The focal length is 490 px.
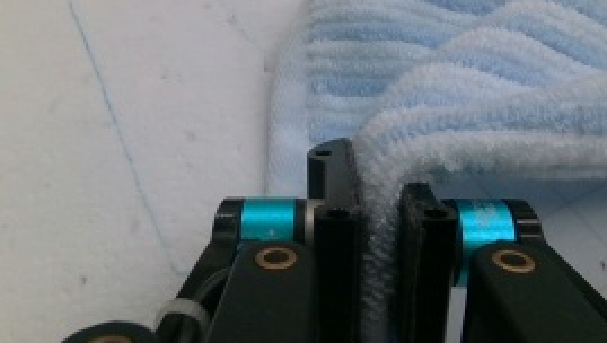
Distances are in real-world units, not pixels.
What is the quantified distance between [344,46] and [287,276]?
10.0 centimetres

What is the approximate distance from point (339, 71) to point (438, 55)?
0.029 meters

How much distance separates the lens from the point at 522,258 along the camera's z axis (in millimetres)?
72

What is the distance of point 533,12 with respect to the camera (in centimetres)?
14.7

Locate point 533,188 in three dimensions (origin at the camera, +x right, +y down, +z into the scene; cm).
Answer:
(6.9, 0.5, 14.5)

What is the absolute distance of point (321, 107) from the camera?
14.0cm

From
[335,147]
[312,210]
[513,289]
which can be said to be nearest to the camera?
[513,289]

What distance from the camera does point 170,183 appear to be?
0.146 metres

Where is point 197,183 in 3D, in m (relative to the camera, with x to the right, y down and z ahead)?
(-0.031, 0.004, 0.146)

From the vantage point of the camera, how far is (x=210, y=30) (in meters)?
0.187

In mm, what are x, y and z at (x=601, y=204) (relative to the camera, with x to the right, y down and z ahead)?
(90, 10, 145)

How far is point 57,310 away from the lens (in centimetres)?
12.4

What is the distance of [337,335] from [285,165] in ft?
0.184

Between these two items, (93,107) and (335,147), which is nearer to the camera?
(335,147)

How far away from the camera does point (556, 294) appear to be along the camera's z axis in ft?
0.208

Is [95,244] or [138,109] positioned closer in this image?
[95,244]

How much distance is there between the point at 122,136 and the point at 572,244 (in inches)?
5.45

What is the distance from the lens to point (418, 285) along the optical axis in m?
0.081

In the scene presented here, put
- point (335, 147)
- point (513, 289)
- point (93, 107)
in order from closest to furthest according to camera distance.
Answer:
point (513, 289), point (335, 147), point (93, 107)

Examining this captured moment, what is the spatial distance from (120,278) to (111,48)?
91mm

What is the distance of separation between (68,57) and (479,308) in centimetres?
16.4

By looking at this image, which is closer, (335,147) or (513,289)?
(513,289)

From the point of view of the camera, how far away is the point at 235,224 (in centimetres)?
8.5
